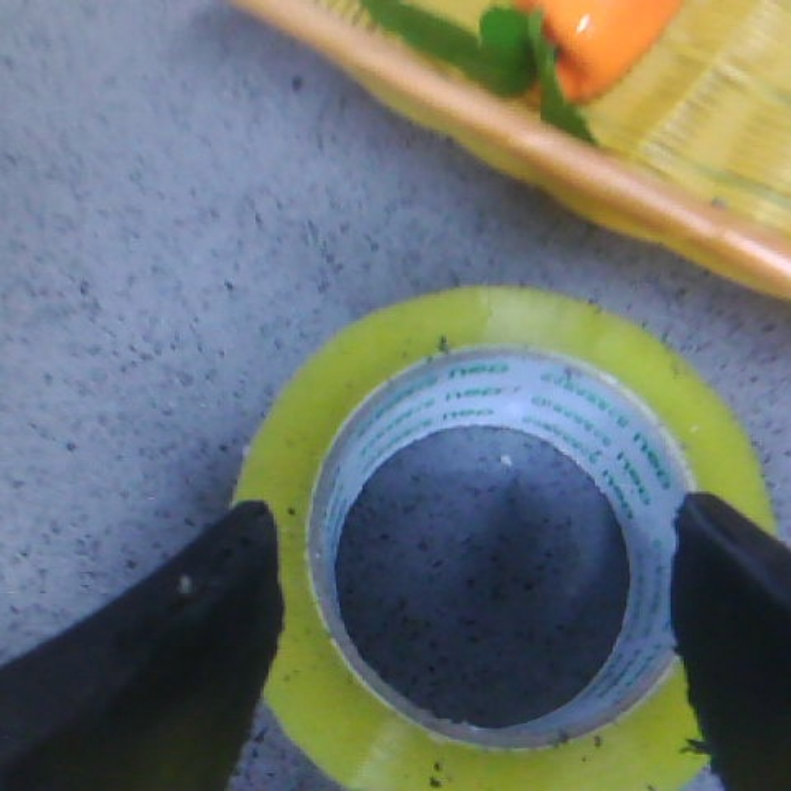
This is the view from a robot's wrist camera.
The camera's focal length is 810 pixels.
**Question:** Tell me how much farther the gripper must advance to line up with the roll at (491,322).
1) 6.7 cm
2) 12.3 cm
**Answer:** 1) 6.7 cm

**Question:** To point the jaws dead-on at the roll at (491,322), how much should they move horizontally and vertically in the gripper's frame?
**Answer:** right 0.5 cm / up 1.9 cm

